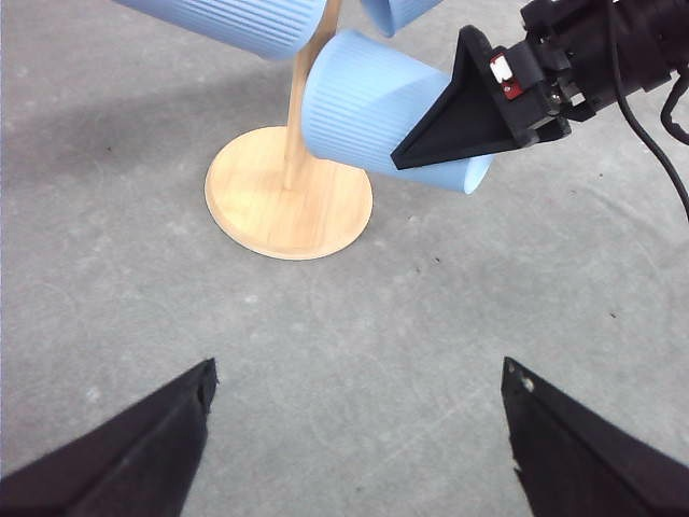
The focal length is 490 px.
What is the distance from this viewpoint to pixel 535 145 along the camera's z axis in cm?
57.2

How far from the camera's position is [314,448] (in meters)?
0.340

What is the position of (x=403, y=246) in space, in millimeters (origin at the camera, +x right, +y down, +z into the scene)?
(42, -11, 454)

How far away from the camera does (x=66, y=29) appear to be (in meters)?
0.524

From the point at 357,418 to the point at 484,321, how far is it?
5.66 inches

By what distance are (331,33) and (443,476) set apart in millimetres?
312

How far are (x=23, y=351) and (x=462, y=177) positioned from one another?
0.317m

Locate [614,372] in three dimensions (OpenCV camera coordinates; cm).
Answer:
(21.9, 9.8, 42.2)

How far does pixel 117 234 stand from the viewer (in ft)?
1.321

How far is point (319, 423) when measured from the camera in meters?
0.350

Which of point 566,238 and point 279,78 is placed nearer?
point 566,238

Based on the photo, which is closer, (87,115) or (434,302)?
(434,302)

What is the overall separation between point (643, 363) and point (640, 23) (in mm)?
315

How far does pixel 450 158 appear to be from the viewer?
0.894 ft

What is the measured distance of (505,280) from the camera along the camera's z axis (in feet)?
1.492

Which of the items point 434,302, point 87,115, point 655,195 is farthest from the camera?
point 655,195

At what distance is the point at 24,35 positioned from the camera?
1.666ft

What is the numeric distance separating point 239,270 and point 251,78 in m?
0.250

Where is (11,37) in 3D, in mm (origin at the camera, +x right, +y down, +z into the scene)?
(-359, -228, 503)

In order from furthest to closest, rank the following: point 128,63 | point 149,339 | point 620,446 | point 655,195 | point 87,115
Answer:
point 655,195 → point 128,63 → point 87,115 → point 149,339 → point 620,446

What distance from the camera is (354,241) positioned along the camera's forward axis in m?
0.446

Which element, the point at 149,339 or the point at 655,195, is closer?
the point at 149,339

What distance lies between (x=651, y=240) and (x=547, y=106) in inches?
14.39
